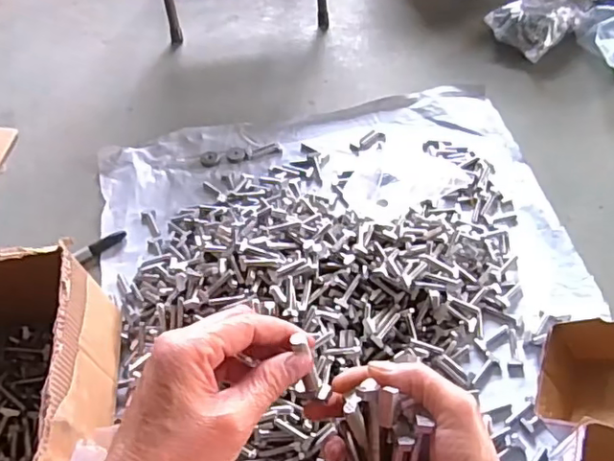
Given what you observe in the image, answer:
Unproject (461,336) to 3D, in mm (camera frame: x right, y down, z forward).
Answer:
(214, 147, 741)

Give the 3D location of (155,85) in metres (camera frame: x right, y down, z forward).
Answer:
(-0.280, -0.270, 1.111)

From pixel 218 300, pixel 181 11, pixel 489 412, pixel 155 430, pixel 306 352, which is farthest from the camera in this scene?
pixel 181 11

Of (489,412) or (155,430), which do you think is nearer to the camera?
(155,430)

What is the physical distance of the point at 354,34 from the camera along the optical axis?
1198 millimetres

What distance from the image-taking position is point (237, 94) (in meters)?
1.087

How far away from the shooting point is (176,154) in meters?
1.000

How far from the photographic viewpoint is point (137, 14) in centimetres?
127.8

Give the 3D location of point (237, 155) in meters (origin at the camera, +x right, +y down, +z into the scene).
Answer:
(-0.116, -0.126, 0.996)

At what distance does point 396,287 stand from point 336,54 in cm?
60.8

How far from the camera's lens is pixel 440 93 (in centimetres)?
104.9

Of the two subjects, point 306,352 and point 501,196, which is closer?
point 306,352

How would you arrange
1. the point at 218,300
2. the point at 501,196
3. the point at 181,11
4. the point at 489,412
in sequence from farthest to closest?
the point at 181,11, the point at 501,196, the point at 218,300, the point at 489,412

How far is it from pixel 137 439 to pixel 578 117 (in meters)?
1.006

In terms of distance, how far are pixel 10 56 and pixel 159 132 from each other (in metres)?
0.428

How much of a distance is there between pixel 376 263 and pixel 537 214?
295 mm

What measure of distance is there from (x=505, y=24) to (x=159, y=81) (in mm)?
684

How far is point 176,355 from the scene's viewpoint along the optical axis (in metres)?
0.264

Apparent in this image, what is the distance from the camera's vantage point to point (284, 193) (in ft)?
2.880

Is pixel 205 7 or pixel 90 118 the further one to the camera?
pixel 205 7

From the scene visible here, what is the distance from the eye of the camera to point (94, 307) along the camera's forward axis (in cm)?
71.6

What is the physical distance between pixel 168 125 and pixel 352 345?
0.554 m

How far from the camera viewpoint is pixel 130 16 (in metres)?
1.276
